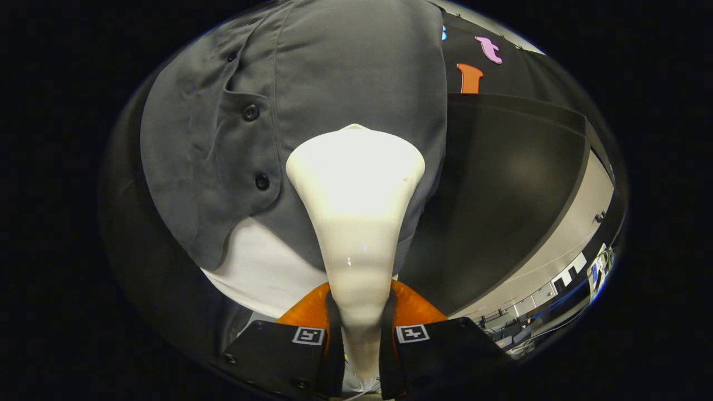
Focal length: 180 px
When the cream garment steamer @ x=356, y=222 and pixel x=224, y=253 are compared by distance to the camera, the closer is the cream garment steamer @ x=356, y=222.
Between pixel x=384, y=277 and pixel x=406, y=329, the one closer to the camera is pixel x=406, y=329.
Pixel x=340, y=267 has a depth from the camera of 10.1 cm.
Pixel x=340, y=267 and the cream garment steamer @ x=356, y=222 sit about 3.3 cm from each other.
In this image, the depth of pixel x=377, y=297 is roughly 9.6 cm.
By my estimate, pixel x=344, y=278 is 9.8 cm from the camera.
